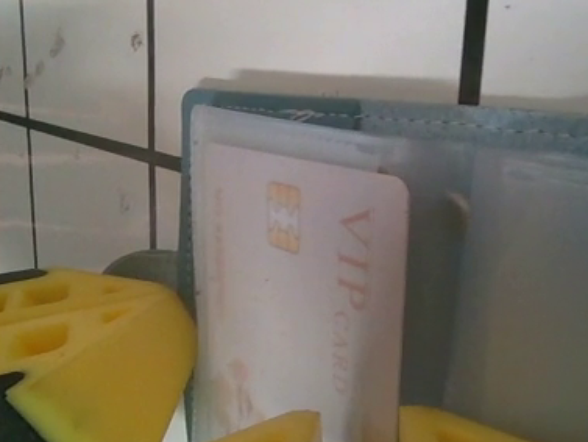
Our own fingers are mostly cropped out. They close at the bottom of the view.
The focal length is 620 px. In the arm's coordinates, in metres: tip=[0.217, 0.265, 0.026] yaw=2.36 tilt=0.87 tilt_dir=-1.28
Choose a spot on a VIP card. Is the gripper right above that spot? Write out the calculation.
VIP card: pixel (301, 285)
Going straight down, the gripper lands at: (368, 437)
Error right in the image ≈ -0.015 m
Error up in the image ≈ 0.021 m
Image right, in the arm's axes = (cos(yaw), sin(yaw)) = (cos(2.36), sin(2.36)) = (-0.710, 0.704)
Image up, in the arm's axes = (-sin(yaw), cos(yaw)) = (-0.704, -0.710)
Move = error right × image right + error up × image up = -0.015 × (-0.710, 0.704) + 0.021 × (-0.704, -0.710) = (-0.004, -0.025) m
Target = tip + move = (0.217, 0.265) + (-0.004, -0.025) = (0.213, 0.240) m
Length of the move = √((-0.004)² + (-0.025)²) = 0.025 m
Lined up (within 0.02 m)? 0.025 ≥ 0.02, so no
